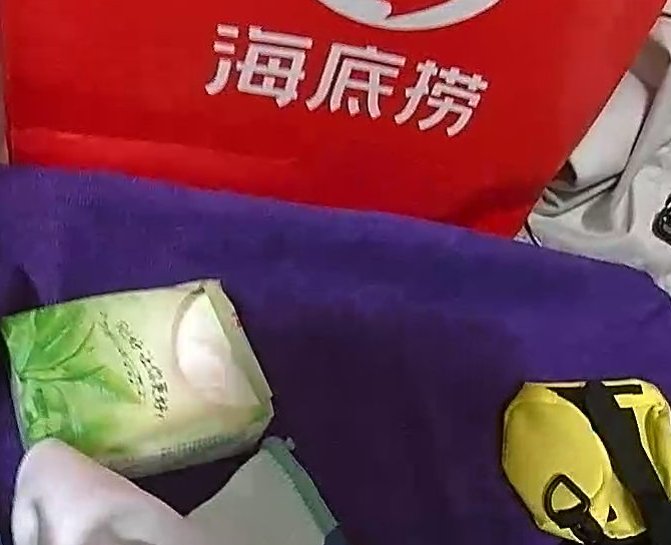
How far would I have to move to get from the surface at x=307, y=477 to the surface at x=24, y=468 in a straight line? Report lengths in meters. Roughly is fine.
Roughly 0.09 m.
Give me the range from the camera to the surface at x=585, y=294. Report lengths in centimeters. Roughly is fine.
Roughly 29 cm.
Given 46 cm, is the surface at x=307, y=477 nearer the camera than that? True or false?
True.
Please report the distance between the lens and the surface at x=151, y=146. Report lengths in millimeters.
Roughly 205 mm.
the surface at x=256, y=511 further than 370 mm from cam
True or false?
False.
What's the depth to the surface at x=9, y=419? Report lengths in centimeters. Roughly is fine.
Roughly 16 cm.
